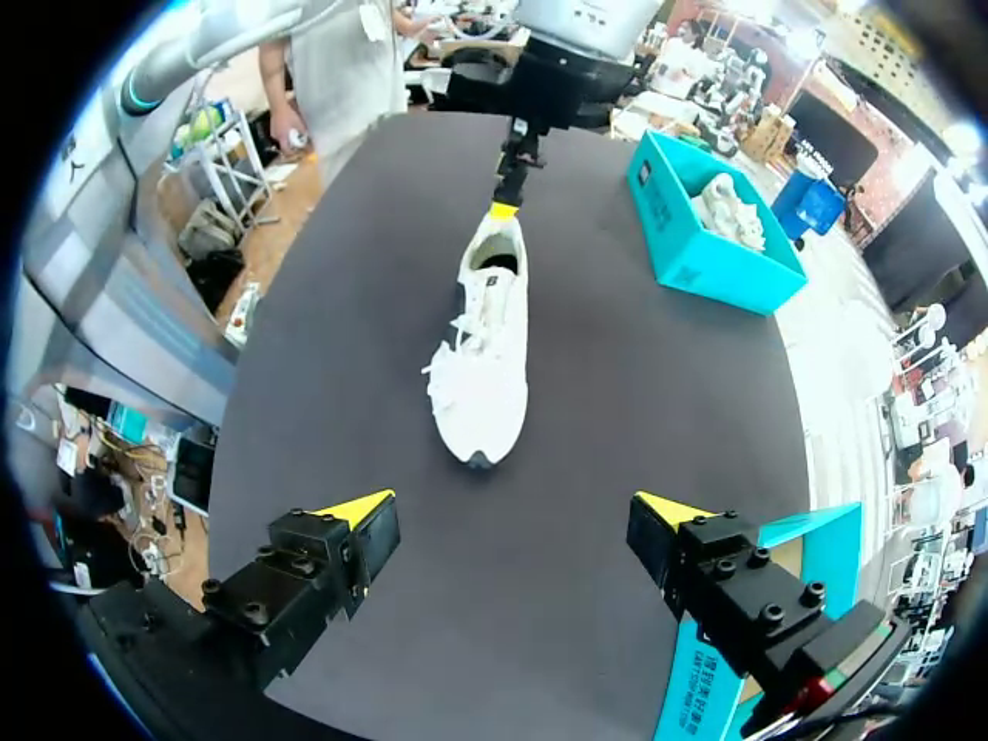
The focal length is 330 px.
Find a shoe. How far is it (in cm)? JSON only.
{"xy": [479, 386], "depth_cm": 31.8}
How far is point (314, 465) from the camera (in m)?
0.324
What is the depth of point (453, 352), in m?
0.333
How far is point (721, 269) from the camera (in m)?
0.436
